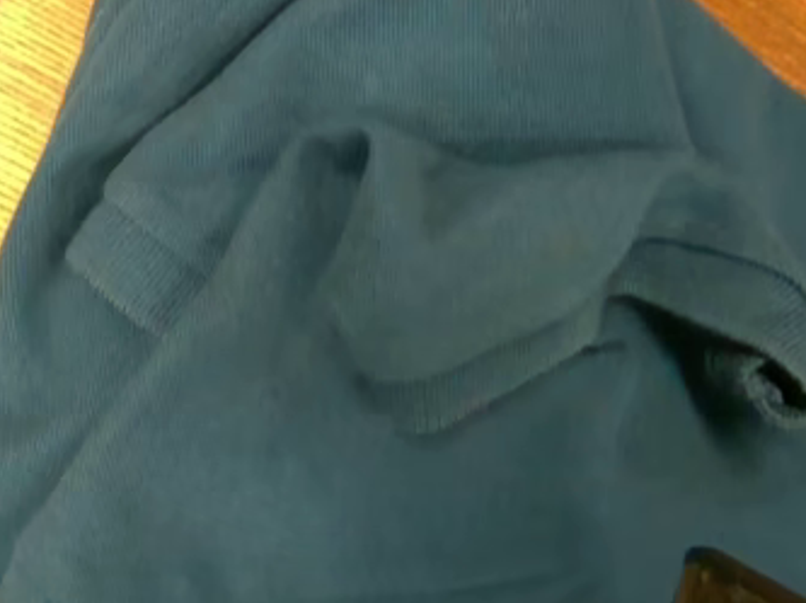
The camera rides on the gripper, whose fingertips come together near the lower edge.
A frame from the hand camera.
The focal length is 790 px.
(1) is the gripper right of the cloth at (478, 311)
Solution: no
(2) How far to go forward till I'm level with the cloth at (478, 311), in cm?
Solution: Approximately 11.0 cm.
